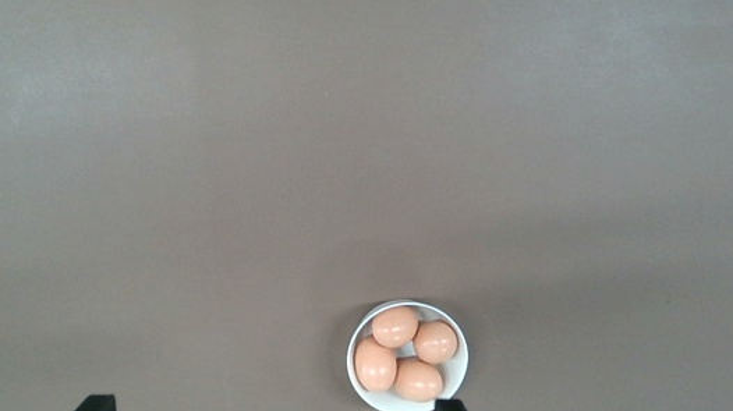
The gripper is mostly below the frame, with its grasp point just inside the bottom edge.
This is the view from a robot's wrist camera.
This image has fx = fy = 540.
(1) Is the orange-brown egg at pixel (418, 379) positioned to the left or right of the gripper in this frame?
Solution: right
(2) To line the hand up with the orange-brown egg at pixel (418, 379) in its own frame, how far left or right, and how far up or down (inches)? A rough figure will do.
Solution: 4 in right, 6 in down
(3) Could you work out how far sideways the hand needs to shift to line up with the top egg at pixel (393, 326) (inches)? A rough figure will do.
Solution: 3 in right
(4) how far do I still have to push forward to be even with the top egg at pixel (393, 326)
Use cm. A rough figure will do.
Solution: 34 cm
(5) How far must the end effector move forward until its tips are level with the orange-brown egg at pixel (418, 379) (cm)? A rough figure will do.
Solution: 34 cm
